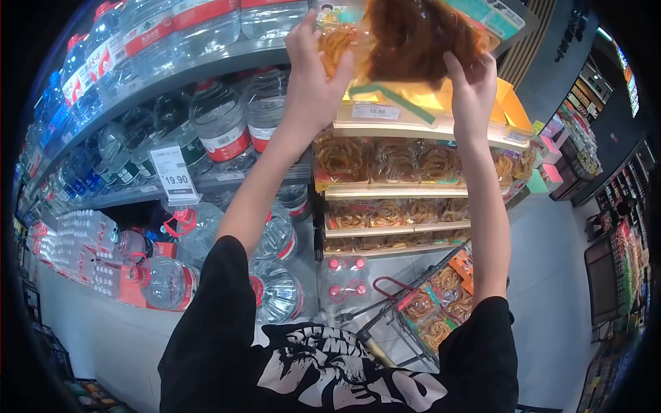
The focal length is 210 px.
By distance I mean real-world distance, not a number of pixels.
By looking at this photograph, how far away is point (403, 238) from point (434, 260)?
1.335 ft

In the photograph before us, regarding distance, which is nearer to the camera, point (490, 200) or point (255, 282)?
point (490, 200)

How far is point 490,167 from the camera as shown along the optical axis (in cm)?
20.7

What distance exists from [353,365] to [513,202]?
1523 mm

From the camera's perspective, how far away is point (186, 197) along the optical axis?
58.6 cm

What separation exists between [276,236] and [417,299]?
29.96 inches

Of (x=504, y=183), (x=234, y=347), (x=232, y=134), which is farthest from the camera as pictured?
(x=504, y=183)

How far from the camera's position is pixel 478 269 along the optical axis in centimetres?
27.3

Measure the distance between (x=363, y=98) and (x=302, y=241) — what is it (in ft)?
2.622

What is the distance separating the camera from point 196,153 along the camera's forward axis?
1.826 ft

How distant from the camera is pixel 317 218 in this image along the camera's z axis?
1.510m

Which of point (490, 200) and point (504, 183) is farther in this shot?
point (504, 183)

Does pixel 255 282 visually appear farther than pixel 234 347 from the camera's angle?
Yes

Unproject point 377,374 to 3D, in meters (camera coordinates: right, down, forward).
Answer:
(0.065, 0.268, 0.280)

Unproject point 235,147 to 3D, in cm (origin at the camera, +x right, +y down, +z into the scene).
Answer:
(-29.9, -19.7, 54.4)

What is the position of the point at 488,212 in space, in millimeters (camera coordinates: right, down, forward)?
(201, -3, 234)

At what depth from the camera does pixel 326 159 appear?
0.655 metres

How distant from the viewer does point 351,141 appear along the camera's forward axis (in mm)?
616

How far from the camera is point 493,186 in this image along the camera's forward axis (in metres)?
0.215

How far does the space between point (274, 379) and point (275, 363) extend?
0.051 m

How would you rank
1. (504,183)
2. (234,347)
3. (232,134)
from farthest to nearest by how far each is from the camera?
(504,183)
(232,134)
(234,347)

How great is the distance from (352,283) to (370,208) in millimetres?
496

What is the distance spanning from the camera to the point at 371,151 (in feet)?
2.239
